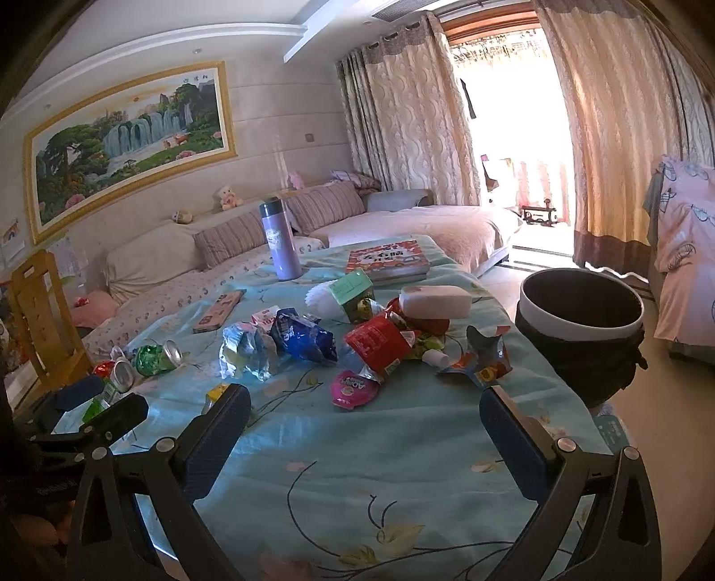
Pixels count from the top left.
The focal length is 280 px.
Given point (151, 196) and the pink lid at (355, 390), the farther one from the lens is point (151, 196).
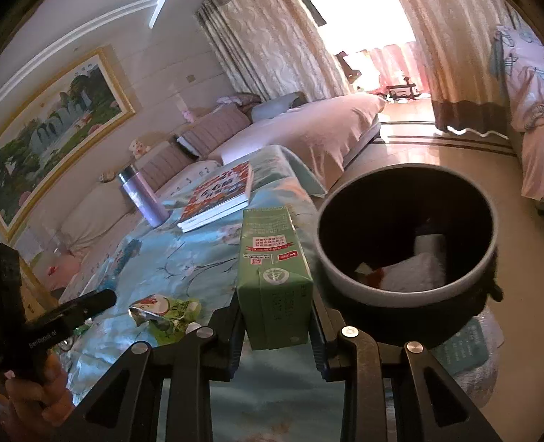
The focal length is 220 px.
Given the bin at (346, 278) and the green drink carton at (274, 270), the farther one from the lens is the bin.
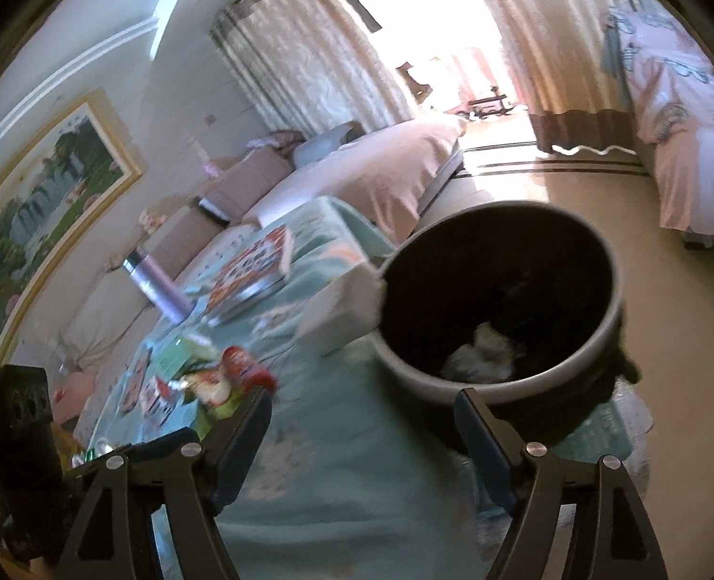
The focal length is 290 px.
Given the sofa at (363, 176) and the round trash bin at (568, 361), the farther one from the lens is the sofa.
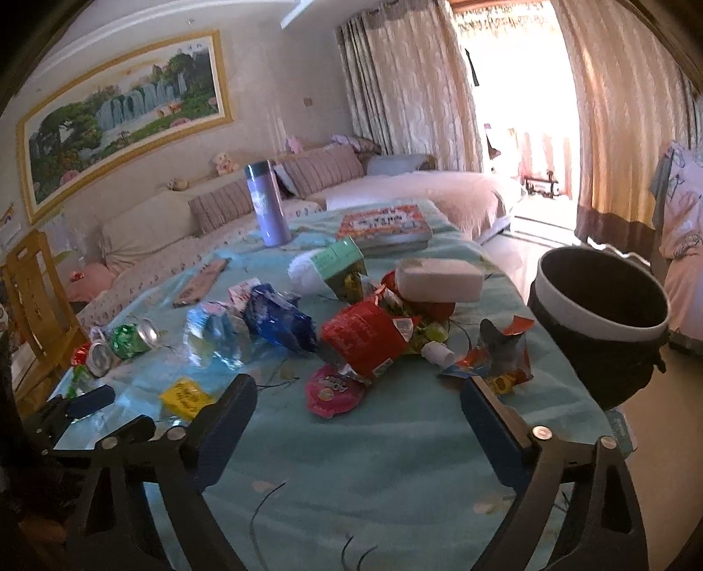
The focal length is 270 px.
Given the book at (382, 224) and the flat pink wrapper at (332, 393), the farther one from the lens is the book.
